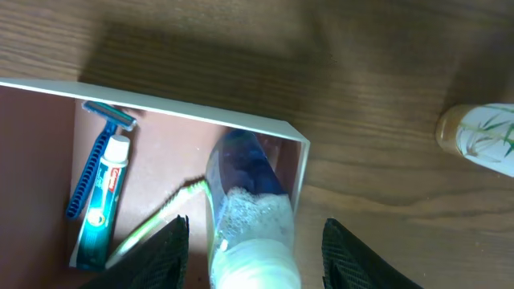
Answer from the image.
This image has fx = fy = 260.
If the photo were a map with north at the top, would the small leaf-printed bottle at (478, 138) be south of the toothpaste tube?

No.

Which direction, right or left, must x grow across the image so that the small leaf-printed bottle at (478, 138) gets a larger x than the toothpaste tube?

Right.

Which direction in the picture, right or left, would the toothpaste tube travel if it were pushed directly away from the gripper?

Left.

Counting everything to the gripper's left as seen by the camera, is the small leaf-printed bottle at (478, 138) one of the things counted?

No.

